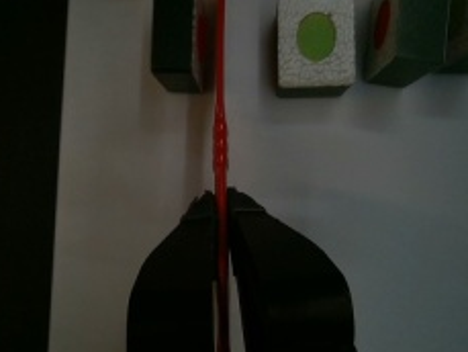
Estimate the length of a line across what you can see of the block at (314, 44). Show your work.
Actual size ~ 3.0 cm
Endpoints: (278, 44), (354, 44)
Size in pixels = 354 - 278 = 76 px
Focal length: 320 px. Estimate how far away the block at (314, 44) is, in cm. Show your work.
Distance = focal length * actual size / size in pixels = 320 * 3.0 / 76 = 12.6 cm
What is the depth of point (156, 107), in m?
0.161
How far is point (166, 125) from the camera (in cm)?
16.0
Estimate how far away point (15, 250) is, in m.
0.165
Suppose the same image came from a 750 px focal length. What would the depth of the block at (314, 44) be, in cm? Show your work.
Distance = focal length * actual size / size in pixels = 750 * 3.0 / 76 = 29.6 cm
